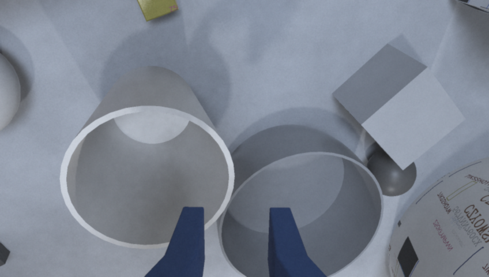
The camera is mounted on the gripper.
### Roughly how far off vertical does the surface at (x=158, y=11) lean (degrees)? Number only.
90

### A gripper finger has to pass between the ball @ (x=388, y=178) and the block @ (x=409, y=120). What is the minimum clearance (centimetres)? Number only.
0.9

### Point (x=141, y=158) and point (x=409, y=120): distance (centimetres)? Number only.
18.6

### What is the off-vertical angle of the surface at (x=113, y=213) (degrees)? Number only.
8

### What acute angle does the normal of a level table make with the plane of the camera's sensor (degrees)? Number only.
60

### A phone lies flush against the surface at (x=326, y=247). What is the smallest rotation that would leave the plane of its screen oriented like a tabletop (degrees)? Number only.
85

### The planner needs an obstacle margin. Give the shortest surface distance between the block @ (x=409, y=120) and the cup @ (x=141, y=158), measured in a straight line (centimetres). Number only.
9.7

